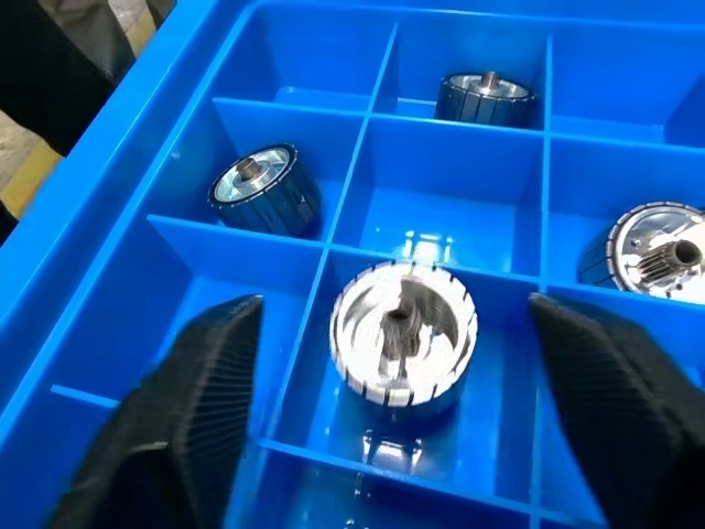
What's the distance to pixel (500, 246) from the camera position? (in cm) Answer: It's roughly 14.7 cm from the lens.
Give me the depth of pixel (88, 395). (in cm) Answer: It's about 9.6 cm away.
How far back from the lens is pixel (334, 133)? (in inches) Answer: It's 5.6 in away.
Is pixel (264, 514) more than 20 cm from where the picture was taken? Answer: no
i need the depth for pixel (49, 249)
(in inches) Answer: That's 3.9 in.
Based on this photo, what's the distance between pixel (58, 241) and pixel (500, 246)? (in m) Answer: About 0.129 m.
